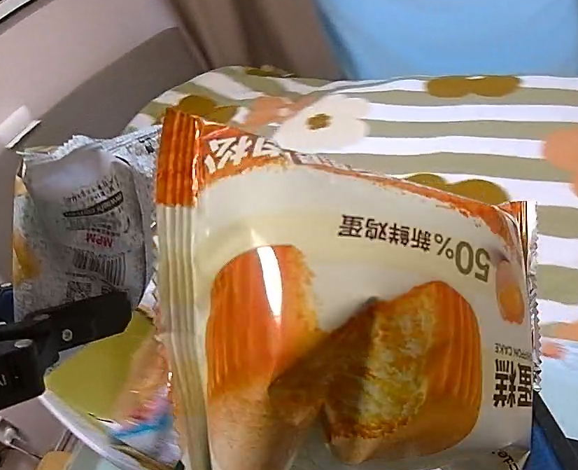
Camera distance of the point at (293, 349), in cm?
About 6.8 cm
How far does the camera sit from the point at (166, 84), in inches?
About 59.1 in
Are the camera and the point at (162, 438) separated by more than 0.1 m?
Yes
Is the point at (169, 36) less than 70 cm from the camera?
No
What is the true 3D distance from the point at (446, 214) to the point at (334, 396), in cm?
About 4.4 cm
